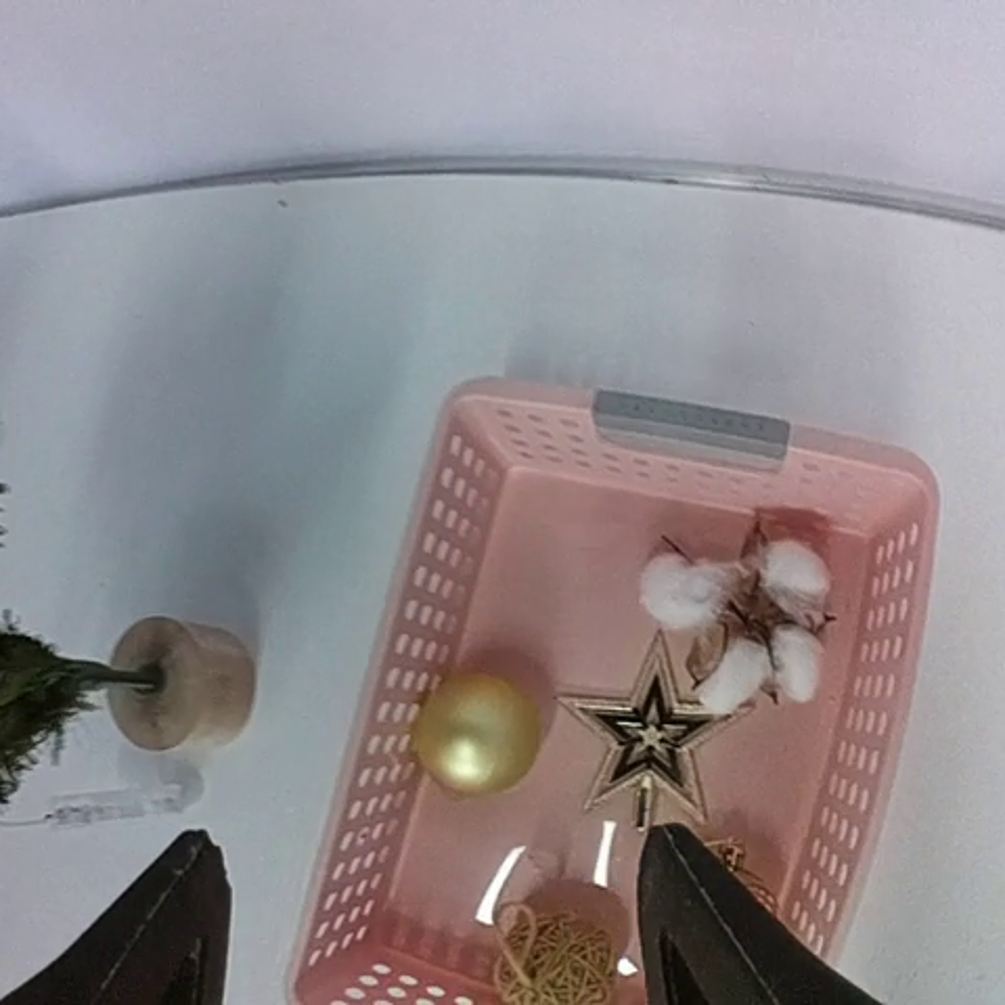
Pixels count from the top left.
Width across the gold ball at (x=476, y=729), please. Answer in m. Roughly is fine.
Around 0.06 m, I'd say.
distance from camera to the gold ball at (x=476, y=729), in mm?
301 mm.
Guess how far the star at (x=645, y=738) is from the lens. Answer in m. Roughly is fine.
0.32 m.
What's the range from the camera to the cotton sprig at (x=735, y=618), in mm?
Looks like 310 mm.
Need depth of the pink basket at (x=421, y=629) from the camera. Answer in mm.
315 mm.
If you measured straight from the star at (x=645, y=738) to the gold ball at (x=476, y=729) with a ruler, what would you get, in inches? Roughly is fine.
Roughly 3 in.
